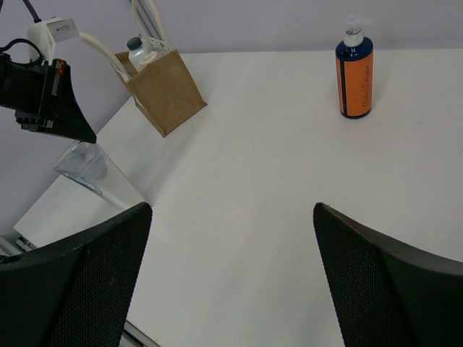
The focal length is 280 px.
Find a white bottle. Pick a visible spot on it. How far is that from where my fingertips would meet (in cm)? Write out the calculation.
Where the fingertips would meet: at (232, 207), depth ≈ 14.9 cm
White bottle: at (139, 50), depth ≈ 65.9 cm
Ahead = object depth - fingertip depth = 65.9 - 14.9 = 51.0 cm
Right of the fingertips ≈ -22.3 cm
Down from the fingertips ≈ -31.2 cm
Distance = √(ahead² + right² + down²) = √(51.0² + (-22.3)² + (-31.2)²) = 63.8 cm
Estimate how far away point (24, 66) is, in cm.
36.9
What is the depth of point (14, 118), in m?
0.67
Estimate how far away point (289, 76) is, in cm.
66.8
